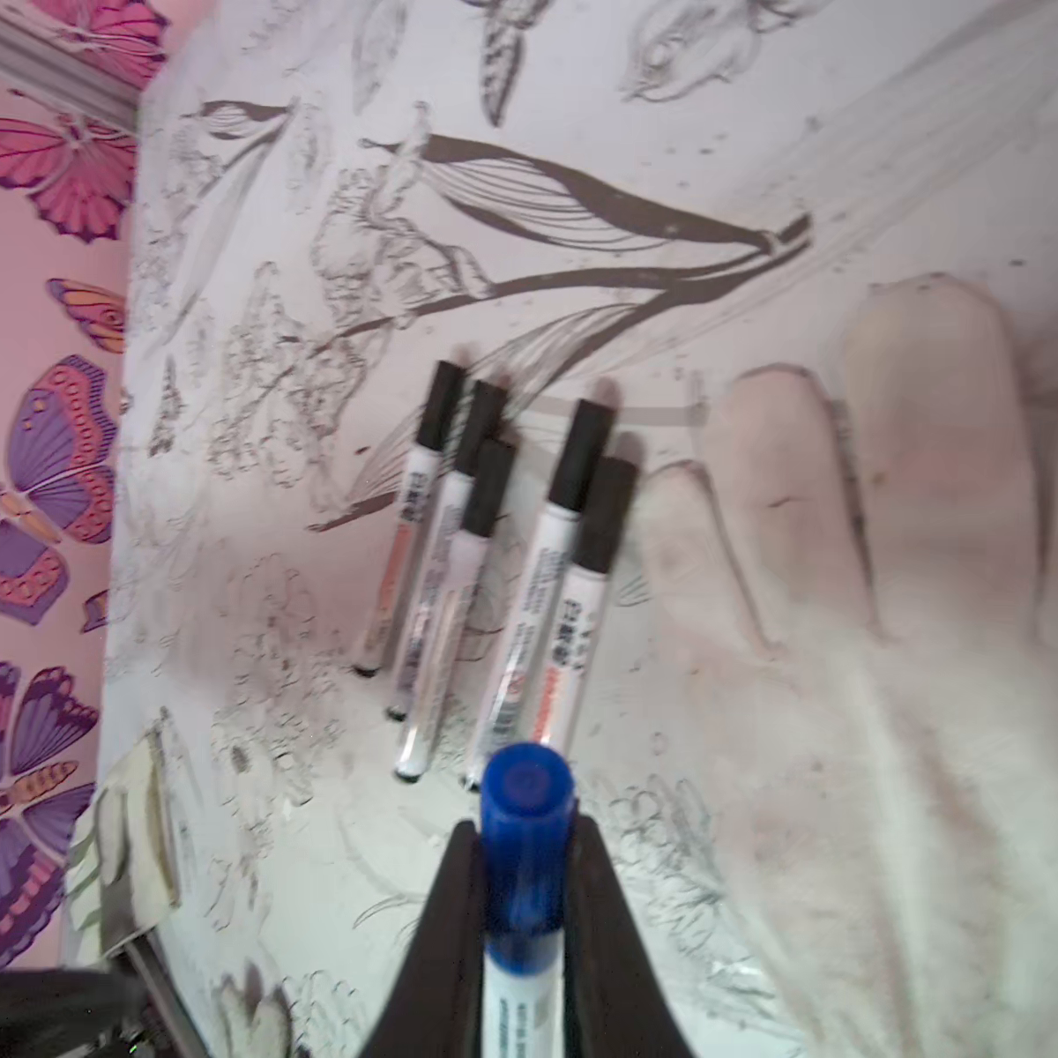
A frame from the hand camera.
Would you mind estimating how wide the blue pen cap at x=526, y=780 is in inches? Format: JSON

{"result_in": 0.4}

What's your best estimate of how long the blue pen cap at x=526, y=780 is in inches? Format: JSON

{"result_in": 1.3}

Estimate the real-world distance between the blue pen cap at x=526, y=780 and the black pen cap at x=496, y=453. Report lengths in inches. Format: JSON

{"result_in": 5.9}

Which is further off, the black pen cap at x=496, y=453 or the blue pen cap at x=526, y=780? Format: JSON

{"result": "black pen cap"}

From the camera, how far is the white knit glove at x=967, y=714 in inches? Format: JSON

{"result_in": 5.0}

